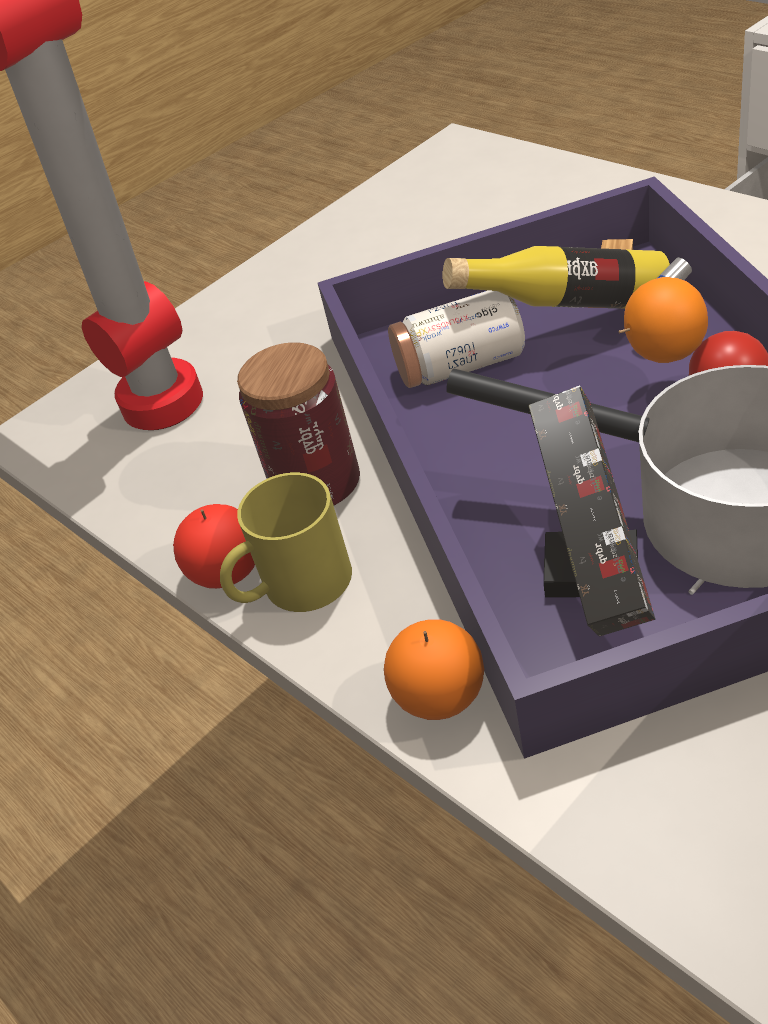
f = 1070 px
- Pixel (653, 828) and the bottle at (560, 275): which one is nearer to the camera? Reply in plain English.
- Of the bottle at (560, 275) and pixel (653, 828), the one nearer the lens is pixel (653, 828).
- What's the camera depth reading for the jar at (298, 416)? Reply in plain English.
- The camera sees the jar at (298, 416) at a depth of 94.0 centimetres.
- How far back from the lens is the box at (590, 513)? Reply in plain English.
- The estimated depth of the box at (590, 513) from the camera is 82.5 centimetres.
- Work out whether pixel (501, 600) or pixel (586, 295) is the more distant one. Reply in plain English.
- Given pixel (501, 600) and pixel (586, 295), the farther one from the lens is pixel (586, 295).
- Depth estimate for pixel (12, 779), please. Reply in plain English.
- The camera is separated from pixel (12, 779) by 186.1 centimetres.
